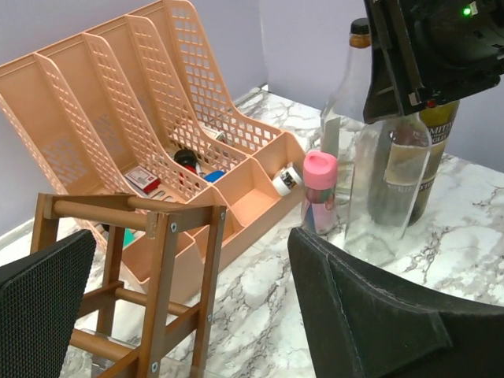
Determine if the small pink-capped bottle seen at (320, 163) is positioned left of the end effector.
No

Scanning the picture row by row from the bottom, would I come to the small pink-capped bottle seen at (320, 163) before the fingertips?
No.

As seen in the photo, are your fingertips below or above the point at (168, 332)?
The fingertips appear above the point at (168, 332) in the photo.

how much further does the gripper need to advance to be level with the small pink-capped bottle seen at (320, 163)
About 213mm along the axis.

